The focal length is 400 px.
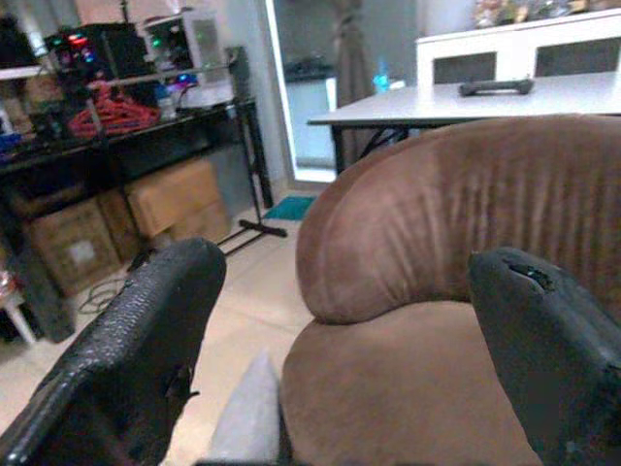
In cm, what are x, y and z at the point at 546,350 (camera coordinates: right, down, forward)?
(4.1, 2.1, 7.0)

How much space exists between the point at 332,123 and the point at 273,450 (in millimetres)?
842

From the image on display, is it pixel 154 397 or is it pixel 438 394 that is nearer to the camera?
pixel 154 397

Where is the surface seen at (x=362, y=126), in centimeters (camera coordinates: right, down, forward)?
(13.3, -29.4, 109.8)

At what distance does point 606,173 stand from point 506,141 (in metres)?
0.18

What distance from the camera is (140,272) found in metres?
0.08

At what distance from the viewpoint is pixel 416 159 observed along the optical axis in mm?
841

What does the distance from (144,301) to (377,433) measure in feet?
1.93

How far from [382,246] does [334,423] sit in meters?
0.35

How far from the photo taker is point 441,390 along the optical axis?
1.997 ft

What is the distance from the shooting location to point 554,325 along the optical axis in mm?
68

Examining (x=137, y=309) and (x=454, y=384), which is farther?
(x=454, y=384)

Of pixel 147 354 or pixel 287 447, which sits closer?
pixel 147 354

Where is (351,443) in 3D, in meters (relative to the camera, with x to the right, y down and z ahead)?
(0.054, 0.305, 0.572)

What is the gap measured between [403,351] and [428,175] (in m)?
0.36

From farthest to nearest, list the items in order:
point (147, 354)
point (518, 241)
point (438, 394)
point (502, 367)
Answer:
point (518, 241)
point (438, 394)
point (502, 367)
point (147, 354)

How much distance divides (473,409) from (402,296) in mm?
309

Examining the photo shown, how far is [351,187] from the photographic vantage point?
2.695 ft

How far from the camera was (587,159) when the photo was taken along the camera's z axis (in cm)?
69.8

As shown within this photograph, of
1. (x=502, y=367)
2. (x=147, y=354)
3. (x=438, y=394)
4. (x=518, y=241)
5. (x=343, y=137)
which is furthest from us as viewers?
(x=343, y=137)

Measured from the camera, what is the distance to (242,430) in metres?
0.65

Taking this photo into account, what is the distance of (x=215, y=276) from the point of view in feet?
0.31

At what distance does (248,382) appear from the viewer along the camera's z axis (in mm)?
738
